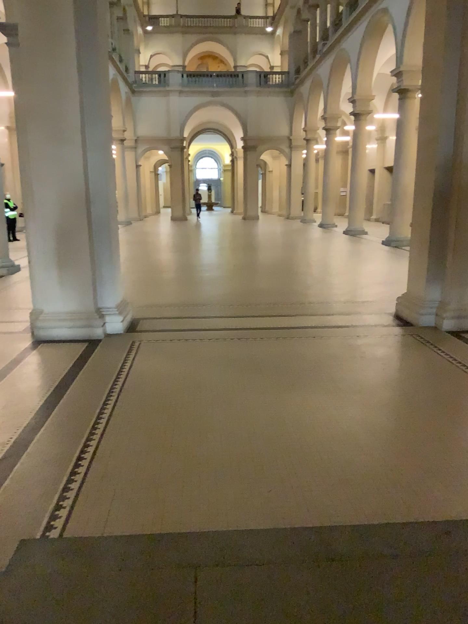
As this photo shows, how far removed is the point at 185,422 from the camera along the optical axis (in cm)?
347

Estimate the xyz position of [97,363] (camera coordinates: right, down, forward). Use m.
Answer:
(-1.21, 0.52, 4.63)

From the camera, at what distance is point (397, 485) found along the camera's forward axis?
2.70m

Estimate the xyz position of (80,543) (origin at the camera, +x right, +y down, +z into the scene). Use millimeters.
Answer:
(-669, 1045, 2271)

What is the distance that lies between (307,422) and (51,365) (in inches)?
94.0

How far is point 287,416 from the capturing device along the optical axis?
3.53 m

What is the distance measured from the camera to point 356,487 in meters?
2.68

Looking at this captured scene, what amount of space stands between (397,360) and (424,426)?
1.31 m

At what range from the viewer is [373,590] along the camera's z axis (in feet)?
6.59

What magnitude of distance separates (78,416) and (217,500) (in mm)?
1374

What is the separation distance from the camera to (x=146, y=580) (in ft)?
6.77

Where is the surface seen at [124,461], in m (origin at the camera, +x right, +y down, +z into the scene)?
(-0.62, 0.89, 2.96)

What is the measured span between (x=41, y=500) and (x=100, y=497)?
0.28m

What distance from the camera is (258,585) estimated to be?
203 centimetres

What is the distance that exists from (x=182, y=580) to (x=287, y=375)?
7.89ft

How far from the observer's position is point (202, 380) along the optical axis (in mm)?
4223

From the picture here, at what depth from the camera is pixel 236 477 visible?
278 centimetres
